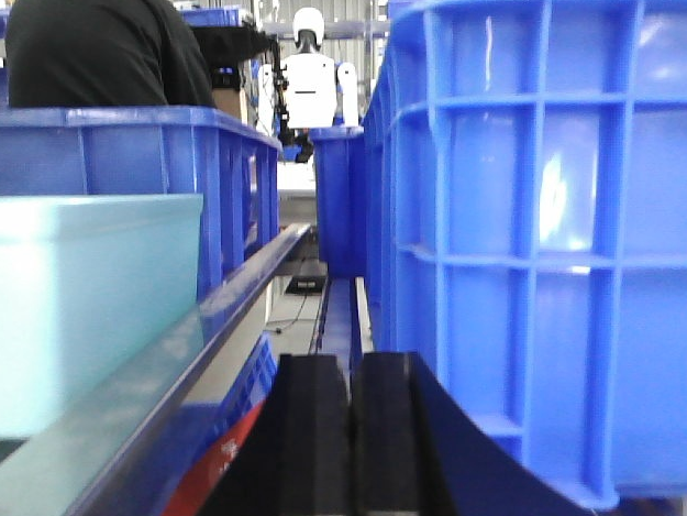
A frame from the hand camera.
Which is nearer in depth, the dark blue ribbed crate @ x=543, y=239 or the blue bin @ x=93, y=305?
dark blue ribbed crate

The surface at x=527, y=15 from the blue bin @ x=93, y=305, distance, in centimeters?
23.8

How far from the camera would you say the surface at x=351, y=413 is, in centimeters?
9.3

